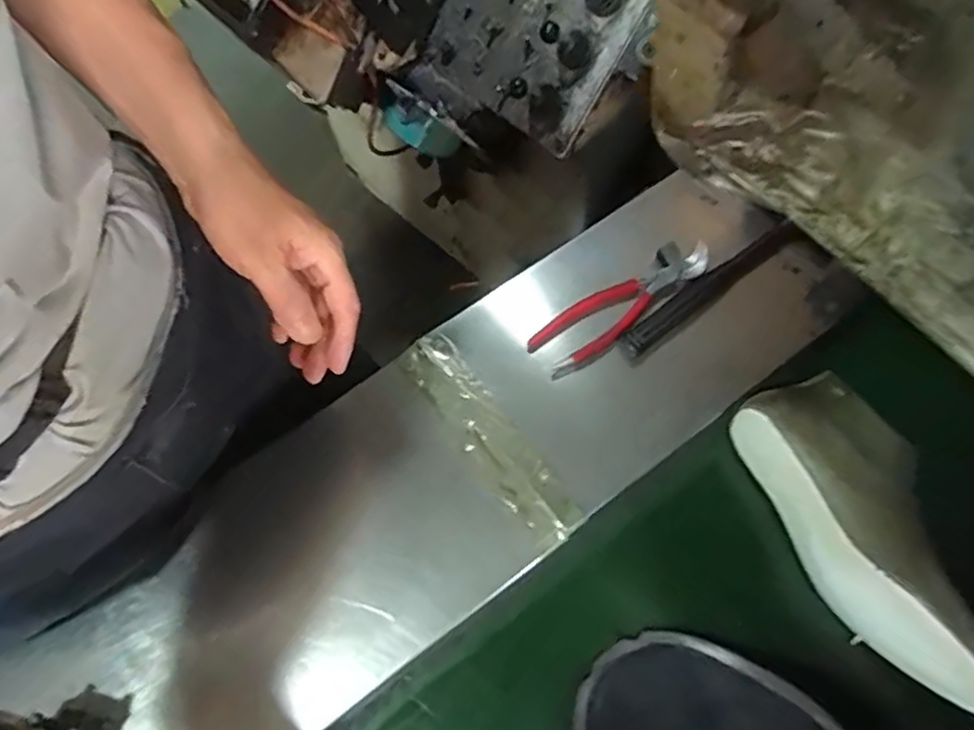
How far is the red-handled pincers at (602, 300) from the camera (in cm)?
62.0
